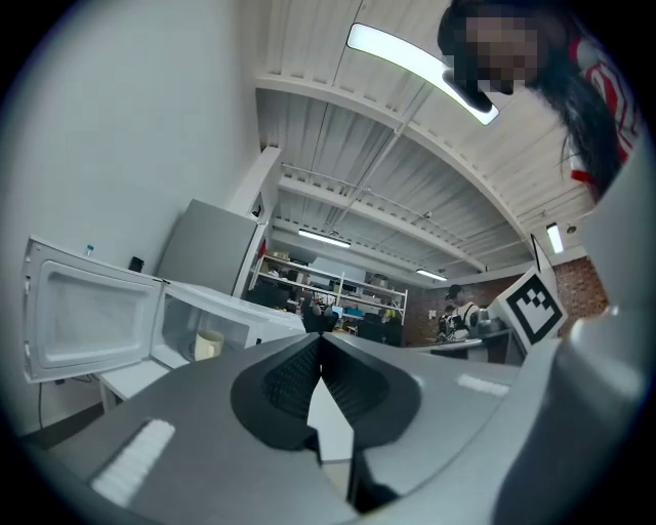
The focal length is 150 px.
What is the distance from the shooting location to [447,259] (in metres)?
3.418

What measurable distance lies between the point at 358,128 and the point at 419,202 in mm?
1461

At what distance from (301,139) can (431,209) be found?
221.3 cm

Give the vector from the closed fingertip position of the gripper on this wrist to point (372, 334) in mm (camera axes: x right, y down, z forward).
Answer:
(805, 1261, 2334)

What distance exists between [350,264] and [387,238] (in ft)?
4.122

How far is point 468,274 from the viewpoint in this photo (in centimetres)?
345.4

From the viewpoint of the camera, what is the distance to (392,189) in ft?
6.815

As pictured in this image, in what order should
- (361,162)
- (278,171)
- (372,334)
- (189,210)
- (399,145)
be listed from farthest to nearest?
(372,334) → (278,171) → (361,162) → (399,145) → (189,210)

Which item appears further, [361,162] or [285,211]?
[285,211]

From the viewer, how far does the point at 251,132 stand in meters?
1.287

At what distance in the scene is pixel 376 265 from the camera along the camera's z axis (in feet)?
13.551

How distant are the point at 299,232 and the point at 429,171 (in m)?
2.493

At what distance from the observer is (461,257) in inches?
111.20

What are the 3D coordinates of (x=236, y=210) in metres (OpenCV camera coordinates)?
(-0.931, -0.502, 1.448)

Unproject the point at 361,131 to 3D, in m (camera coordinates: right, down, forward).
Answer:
(0.398, -1.409, 1.406)

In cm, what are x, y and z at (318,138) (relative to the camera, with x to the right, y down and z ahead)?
(-8.7, -146.3, 160.7)

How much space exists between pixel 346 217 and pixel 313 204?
73.1 centimetres

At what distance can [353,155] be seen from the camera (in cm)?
172.5

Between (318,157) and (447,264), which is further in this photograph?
(447,264)

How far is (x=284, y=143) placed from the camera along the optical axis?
1730 millimetres

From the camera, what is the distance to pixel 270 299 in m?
2.894

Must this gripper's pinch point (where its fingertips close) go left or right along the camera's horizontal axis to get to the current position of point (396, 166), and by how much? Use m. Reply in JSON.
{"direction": "right", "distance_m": 0.894}

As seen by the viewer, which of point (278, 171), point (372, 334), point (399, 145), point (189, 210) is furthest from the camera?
point (372, 334)

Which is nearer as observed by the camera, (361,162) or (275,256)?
(361,162)

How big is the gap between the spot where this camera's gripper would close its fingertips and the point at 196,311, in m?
0.669

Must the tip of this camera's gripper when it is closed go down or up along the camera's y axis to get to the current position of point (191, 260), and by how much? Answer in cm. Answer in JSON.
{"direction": "up", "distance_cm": 4.0}

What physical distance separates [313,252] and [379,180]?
2.558 meters
